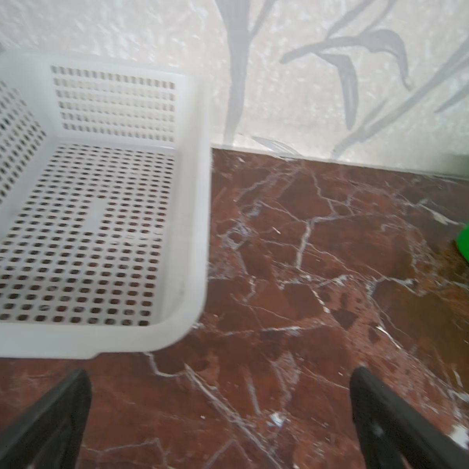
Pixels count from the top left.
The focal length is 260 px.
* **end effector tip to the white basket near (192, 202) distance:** 16.1 cm
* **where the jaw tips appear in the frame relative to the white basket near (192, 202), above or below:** below
